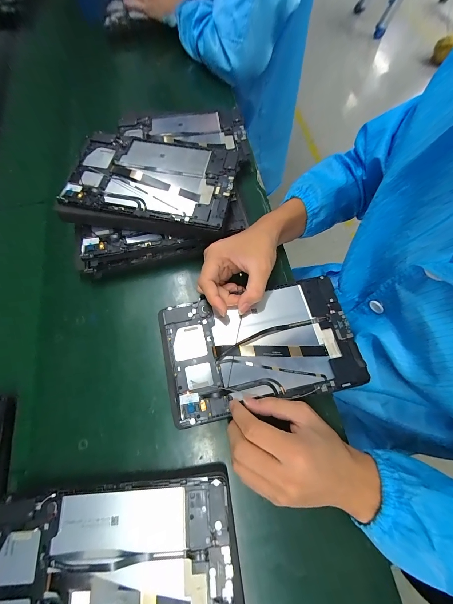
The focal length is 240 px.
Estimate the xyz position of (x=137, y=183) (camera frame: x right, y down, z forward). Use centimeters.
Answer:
(-13.5, -17.6, 34.7)

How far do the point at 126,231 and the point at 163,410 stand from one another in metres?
0.257

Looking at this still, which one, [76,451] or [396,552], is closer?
[396,552]

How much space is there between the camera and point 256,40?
487 millimetres

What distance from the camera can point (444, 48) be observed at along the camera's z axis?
1.697 meters

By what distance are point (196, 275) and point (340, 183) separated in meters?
0.255

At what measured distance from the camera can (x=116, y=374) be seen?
1.064ft

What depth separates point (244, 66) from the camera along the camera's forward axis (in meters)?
0.520

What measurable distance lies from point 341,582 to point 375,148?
524mm

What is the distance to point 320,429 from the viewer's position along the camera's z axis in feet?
0.839

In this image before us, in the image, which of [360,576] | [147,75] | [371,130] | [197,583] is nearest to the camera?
[197,583]

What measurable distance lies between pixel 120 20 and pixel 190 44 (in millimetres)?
211

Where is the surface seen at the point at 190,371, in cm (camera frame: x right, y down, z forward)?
(-4.9, 8.8, 29.9)

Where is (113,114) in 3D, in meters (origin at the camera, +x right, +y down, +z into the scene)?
(-0.315, -0.515, 0.640)

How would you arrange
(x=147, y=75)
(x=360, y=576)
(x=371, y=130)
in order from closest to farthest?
(x=360, y=576) < (x=371, y=130) < (x=147, y=75)

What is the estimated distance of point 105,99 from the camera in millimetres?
607

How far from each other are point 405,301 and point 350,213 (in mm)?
214

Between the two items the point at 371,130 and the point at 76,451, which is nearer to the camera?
the point at 76,451

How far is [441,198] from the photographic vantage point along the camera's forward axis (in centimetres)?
24.9

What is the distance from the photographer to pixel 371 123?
1.161ft

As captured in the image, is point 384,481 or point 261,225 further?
point 261,225

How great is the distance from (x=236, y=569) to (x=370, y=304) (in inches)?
13.44

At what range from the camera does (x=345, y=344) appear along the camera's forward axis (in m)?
0.325
